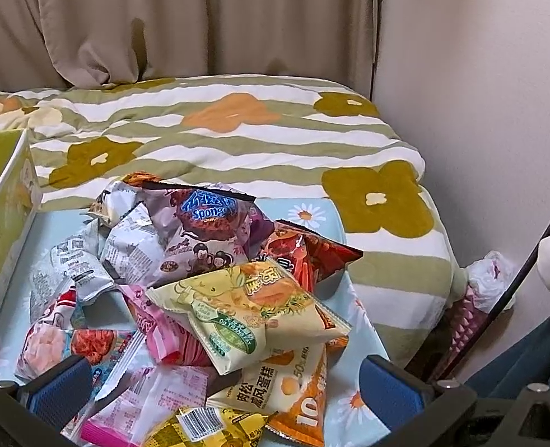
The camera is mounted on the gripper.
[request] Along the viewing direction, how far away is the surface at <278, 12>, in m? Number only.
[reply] 1.429
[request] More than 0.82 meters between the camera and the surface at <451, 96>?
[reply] Yes.
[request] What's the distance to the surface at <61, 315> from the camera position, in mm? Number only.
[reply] 325
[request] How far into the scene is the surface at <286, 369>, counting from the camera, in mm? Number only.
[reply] 325
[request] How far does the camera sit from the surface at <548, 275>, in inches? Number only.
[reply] 12.4
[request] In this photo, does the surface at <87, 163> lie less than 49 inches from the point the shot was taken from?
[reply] Yes.
